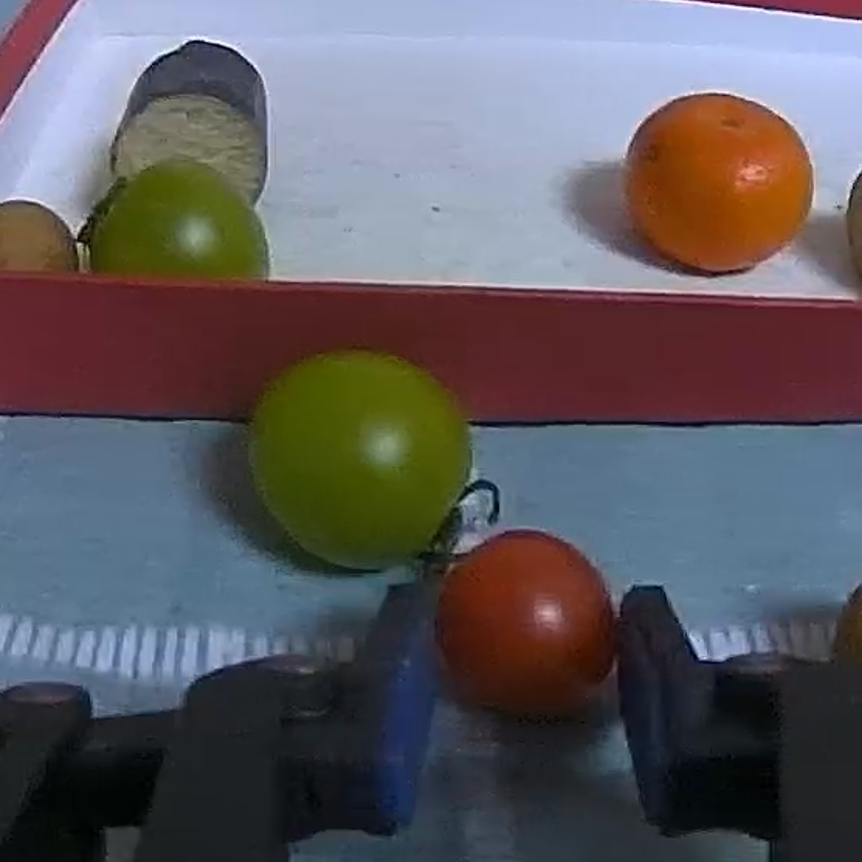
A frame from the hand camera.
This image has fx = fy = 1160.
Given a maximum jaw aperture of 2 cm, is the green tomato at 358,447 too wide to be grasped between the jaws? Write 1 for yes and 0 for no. 1
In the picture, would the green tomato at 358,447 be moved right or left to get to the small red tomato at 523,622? Right
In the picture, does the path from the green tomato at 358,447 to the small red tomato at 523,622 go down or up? Down
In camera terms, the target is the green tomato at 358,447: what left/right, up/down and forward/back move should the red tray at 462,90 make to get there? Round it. Left: 1 cm, down: 9 cm, back: 15 cm
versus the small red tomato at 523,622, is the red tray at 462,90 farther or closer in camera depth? Farther
